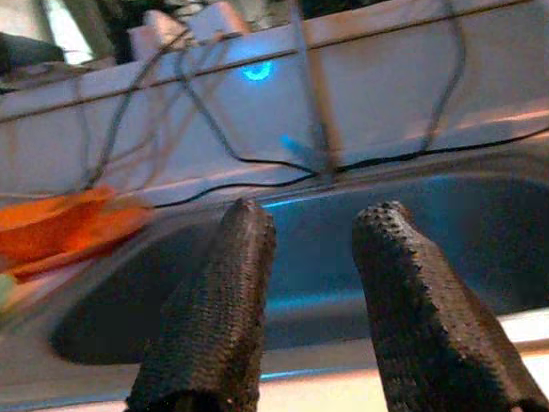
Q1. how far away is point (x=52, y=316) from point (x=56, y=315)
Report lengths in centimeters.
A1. roughly 0.4cm

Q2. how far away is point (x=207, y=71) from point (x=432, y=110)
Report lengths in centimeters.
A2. roughly 34.0cm

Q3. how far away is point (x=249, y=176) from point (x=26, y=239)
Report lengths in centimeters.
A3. roughly 30.8cm

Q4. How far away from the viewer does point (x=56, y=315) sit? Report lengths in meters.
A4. 0.345m, roughly.

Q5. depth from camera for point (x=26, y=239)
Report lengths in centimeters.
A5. 48.2cm.

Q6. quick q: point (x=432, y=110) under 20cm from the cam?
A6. no

